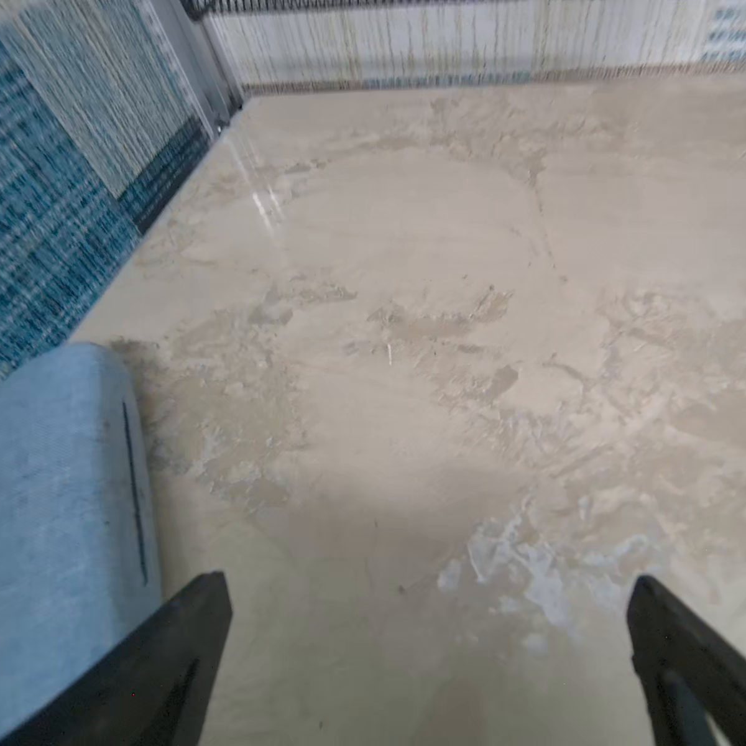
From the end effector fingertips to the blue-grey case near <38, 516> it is 13.2 cm.
